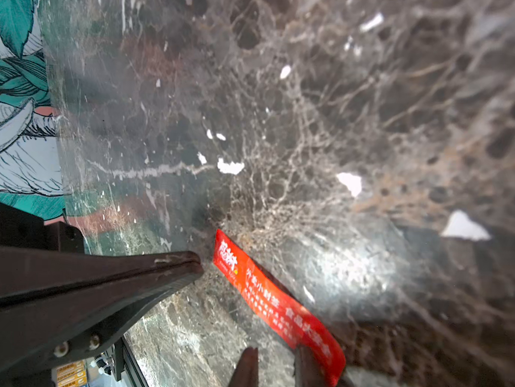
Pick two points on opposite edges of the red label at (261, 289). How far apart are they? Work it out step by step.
Real size ≈ 7.6 cm
Edges: (215, 242), (342, 373)
Apparent size = √((342 - 215)² + (373 - 242)²) = 182 px
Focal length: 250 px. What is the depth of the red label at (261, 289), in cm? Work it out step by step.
Depth = focal length · real size / apparent size = 250 · 7.6 / 182 = 10.4 cm
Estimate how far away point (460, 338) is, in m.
0.06
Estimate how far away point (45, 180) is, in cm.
52.7
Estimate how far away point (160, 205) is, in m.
0.17
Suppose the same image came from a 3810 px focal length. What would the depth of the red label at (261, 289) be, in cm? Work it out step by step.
Depth = focal length · real size / apparent size = 3810 · 7.6 / 182 = 159.1 cm
